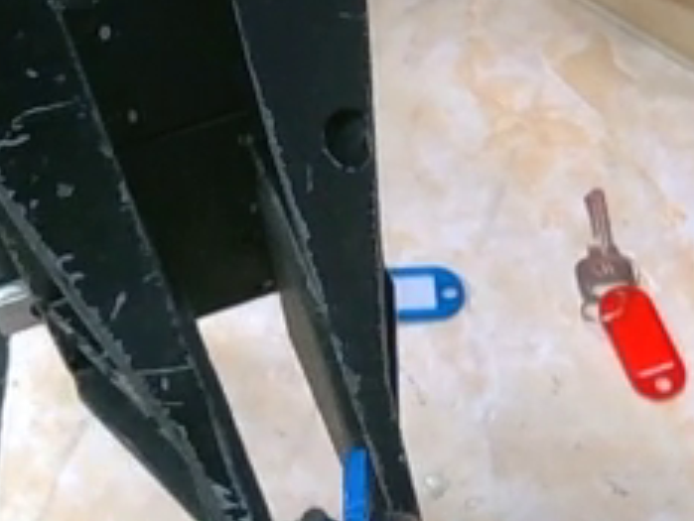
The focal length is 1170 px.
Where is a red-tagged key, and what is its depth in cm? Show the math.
Position in the image: (653, 367)
Endpoints: (615, 290), (671, 398)
Size in the image = √((671 − 615)² + (398 − 290)²) = 122 px
Real size ≈ 4.8 cm
Depth = focal length × real size ÷ size in the image = 1170 × 4.8 ÷ 122 = 46.0 cm
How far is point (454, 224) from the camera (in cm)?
47.5
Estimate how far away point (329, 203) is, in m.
0.179
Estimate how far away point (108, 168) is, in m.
0.168
